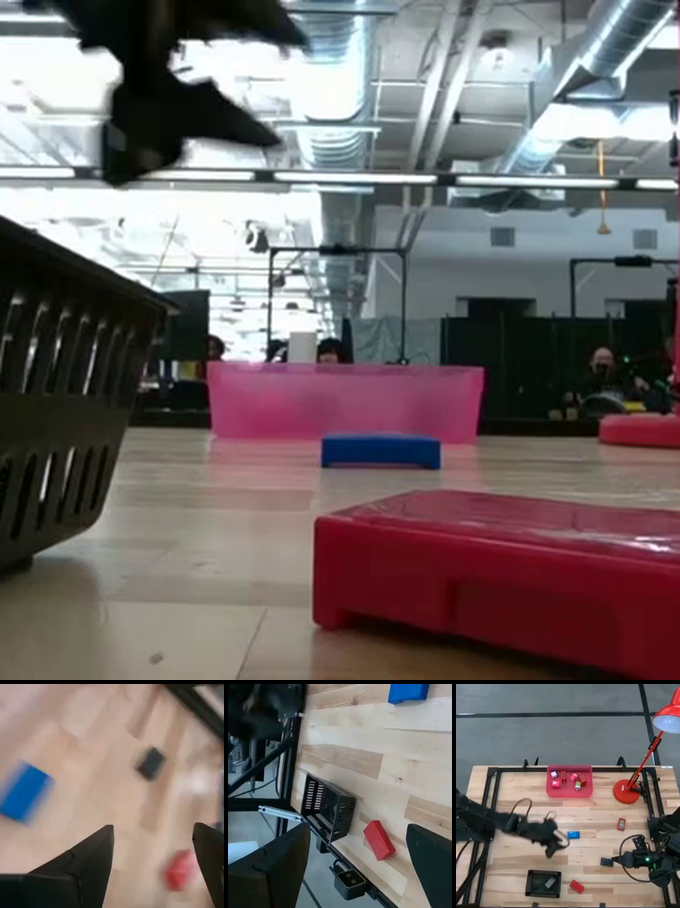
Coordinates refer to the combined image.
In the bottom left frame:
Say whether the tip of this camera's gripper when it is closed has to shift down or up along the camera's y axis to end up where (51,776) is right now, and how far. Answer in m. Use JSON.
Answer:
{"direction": "up", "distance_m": 0.045}

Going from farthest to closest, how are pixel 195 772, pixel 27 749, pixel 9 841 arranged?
pixel 195 772, pixel 27 749, pixel 9 841

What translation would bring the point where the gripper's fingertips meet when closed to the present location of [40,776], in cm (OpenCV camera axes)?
(-10.8, -4.3, 14.4)

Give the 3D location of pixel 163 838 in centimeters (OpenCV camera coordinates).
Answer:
(8.9, 7.3, 33.4)

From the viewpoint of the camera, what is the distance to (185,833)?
36.4cm

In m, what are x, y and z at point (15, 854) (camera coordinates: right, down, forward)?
(-0.101, 0.063, 0.227)

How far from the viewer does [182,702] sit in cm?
52.0

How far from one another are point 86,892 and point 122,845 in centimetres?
23.0

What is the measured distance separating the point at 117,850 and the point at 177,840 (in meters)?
0.125

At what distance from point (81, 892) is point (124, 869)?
23.2 cm

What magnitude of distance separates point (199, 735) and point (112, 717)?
27.3 cm

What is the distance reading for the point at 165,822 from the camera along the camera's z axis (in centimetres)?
34.7

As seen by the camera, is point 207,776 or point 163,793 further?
point 207,776

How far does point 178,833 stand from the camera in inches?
13.95

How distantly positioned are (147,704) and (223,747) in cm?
28.6

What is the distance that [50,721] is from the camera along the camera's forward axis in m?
0.304

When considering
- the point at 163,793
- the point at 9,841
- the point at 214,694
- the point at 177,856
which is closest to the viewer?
the point at 9,841

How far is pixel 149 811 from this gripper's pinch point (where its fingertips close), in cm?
23.5

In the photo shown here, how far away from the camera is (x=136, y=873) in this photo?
28.7 centimetres

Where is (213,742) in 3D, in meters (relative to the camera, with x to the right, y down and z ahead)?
(0.290, -0.154, 0.543)

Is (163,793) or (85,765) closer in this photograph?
(85,765)

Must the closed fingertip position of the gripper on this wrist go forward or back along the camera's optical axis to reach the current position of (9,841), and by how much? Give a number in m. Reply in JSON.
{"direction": "forward", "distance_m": 0.122}

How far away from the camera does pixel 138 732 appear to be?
39.2cm

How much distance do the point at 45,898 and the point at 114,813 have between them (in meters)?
0.261

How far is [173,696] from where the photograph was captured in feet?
1.681

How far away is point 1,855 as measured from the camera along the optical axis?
22.1 centimetres
